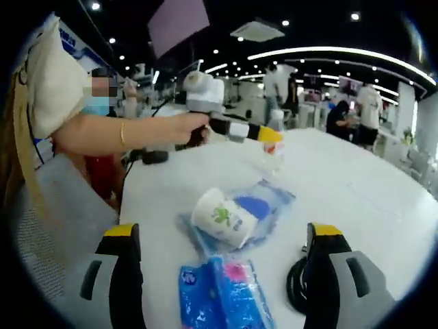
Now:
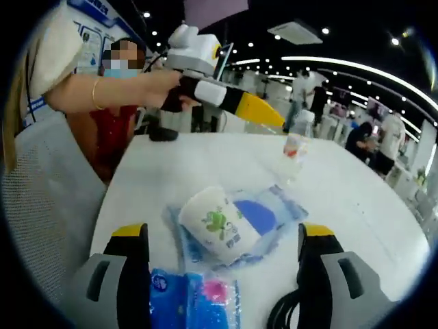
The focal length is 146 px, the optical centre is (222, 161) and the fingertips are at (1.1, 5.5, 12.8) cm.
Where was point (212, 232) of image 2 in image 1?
[220, 222]
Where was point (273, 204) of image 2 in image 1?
[264, 195]
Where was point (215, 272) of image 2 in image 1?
[231, 254]
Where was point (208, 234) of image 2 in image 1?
[217, 226]
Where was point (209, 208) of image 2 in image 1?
[214, 205]
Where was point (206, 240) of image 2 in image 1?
[216, 231]
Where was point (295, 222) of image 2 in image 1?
[286, 206]
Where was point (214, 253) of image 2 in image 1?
[225, 240]
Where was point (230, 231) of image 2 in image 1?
[234, 218]
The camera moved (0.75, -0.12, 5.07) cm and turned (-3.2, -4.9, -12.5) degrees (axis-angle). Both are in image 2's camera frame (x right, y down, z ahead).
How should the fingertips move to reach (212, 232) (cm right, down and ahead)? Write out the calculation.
Same point in image 1: (220, 222)
Lens distortion: small
With the camera's turn undone = (220, 222) rotated by (3.2, 4.9, 12.5) degrees = (220, 212)
Disparity in y = 212 - 232 = -20 px
Pixels from centre = 212 - 161 = 51 px
Depth = (focal length · move down - pixels from centre · move ahead) / disparity = (146 · (-0.12) - 51 · 5.07) / (-20) = (-17.52 - 258.57) / (-20) = -276.09 / (-20) = 13.8 cm
Right of the camera ≈ -1.0 cm
Down from the camera ≈ 7.3 cm
Offset = (right, down, depth) - fingertips = (-1.0, 7.3, 13.8) - (1.1, 5.5, 12.8) = (-2.1, 1.8, 1.0) cm
Between the fingers? maybe
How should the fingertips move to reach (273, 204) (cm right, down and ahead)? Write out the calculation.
Same point in image 1: (264, 195)
Lens distortion: small
With the camera's turn undone = (264, 195) rotated by (3.2, 4.9, 12.5) degrees = (269, 197)
Disparity in y = 197 - 204 = -7 px, too small to triangulate
Depth by eye ≈ 24.1 cm
Right of the camera ≈ 9.2 cm
Down from the camera ≈ 7.7 cm
Offset = (right, down, depth) - fingertips = (9.2, 7.7, 24.1) - (1.1, 5.5, 12.8) = (8.1, 2.2, 11.3) cm
Between the fingers? no
